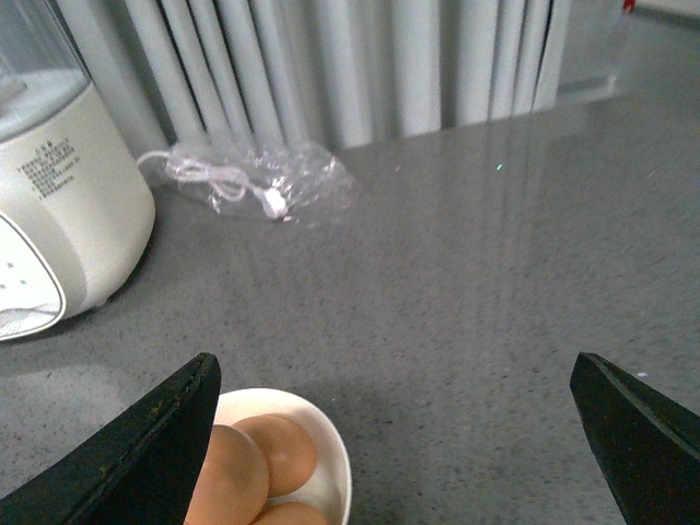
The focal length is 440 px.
[INFO] camera-to-bowl near (x=334, y=465) distance: 226mm
[INFO] front-most of the point at (x=109, y=230), the point at (x=419, y=146): the point at (x=109, y=230)
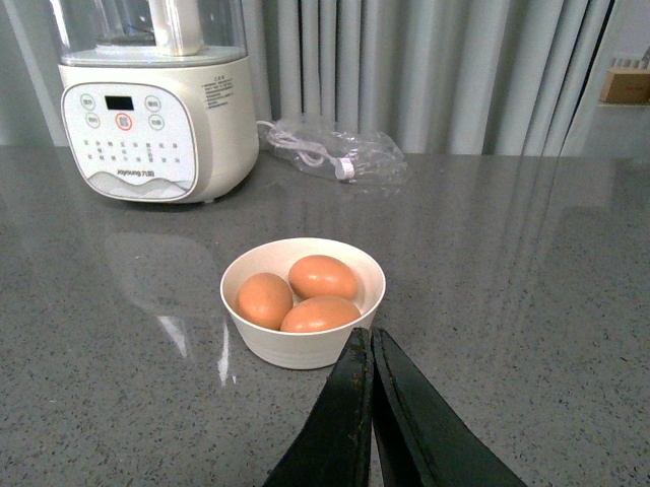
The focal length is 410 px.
[INFO] camera-to-bowl near (x=302, y=351) distance: 258mm
[INFO] front-most of the point at (x=621, y=305), the point at (x=333, y=101): the point at (x=621, y=305)
